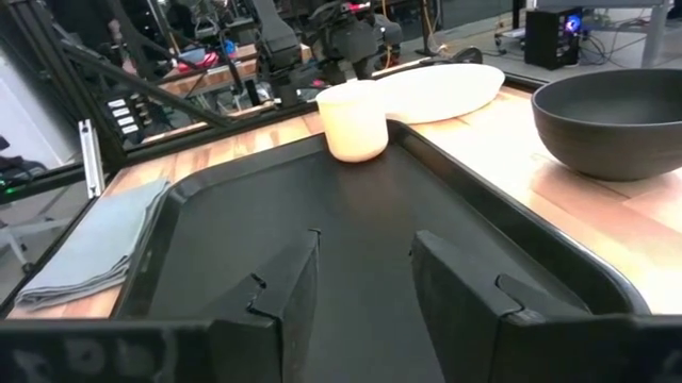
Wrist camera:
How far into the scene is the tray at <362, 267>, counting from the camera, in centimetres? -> That's 30.7cm.
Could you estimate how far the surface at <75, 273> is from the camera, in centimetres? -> Somewhere near 39.7cm.
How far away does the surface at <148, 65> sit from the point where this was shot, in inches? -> Roughly 72.0in.
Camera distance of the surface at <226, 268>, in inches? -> Its depth is about 13.7in.
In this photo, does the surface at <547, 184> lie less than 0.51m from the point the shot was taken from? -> yes
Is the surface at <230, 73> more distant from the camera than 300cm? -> no
